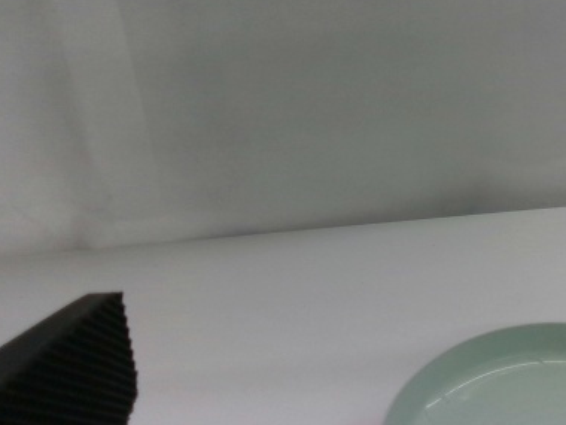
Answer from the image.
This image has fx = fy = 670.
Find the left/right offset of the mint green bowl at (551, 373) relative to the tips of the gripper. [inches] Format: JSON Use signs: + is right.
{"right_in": 3.6}
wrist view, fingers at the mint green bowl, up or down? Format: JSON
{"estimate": "down"}
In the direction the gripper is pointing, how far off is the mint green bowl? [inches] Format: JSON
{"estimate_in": 9.2}
